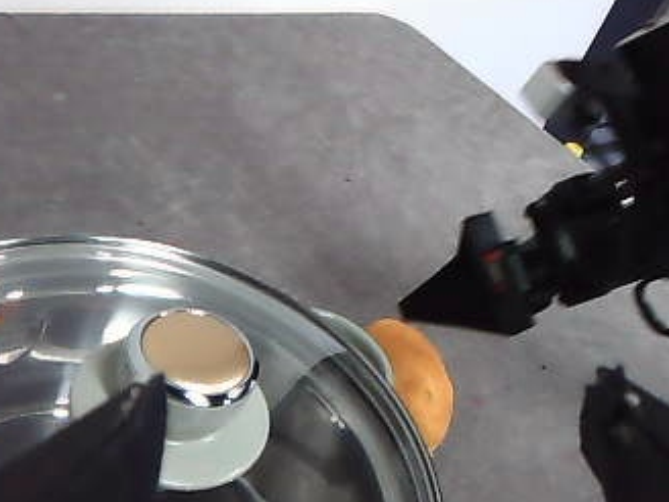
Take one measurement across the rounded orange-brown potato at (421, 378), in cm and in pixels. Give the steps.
True span ≈ 7.4 cm
Opposite edges: (393, 319), (447, 432)
Apparent span = sqrt((447 - 393)^2 + (432 - 319)^2) = 125 px
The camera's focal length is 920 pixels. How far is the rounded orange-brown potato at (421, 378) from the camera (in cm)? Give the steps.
Distance = focal length * true span / apparent span = 920 * 7.4 / 125 = 54.5 cm
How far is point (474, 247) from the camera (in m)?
0.48
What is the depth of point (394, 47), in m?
1.14
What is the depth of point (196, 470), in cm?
30.5
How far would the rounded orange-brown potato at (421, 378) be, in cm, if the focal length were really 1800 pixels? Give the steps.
Distance = focal length * true span / apparent span = 1800 * 7.4 / 125 = 106.6 cm
